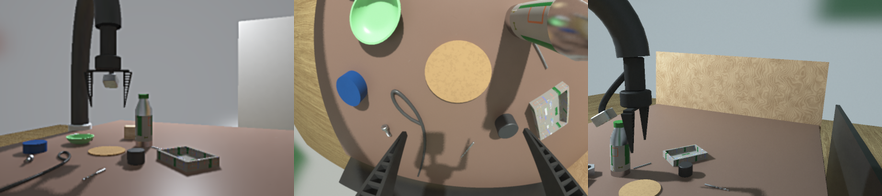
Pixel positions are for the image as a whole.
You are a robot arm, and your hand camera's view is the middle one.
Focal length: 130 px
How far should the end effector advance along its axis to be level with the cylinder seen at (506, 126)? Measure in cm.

About 8.8 cm, forward only.

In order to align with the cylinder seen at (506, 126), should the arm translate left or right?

Right, as far as I can tell.

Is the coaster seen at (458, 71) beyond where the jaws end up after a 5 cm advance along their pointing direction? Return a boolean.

True

